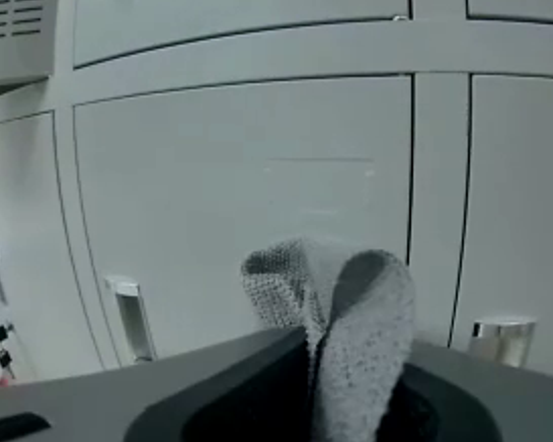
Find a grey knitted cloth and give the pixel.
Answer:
(337, 359)

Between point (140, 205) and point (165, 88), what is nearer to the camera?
point (165, 88)

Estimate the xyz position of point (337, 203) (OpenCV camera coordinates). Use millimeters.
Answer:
(34, -9, 171)

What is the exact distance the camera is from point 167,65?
0.611 ft

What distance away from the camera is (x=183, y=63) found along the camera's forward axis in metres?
0.182

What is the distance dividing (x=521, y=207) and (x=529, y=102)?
0.191 ft

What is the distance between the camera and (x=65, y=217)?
0.264 m

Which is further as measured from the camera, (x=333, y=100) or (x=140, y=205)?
(x=140, y=205)

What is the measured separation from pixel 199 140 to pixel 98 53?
11.9 centimetres

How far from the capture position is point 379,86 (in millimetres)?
144

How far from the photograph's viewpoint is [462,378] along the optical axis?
6.7cm

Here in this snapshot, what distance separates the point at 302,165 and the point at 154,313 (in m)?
0.176

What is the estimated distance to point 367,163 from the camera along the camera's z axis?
159 millimetres

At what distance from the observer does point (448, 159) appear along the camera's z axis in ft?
0.467

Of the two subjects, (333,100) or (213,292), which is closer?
(333,100)

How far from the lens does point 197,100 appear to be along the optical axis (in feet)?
0.607

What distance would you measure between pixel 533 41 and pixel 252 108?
164 mm

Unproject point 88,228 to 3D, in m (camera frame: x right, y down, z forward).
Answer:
(-0.163, 0.010, 0.254)
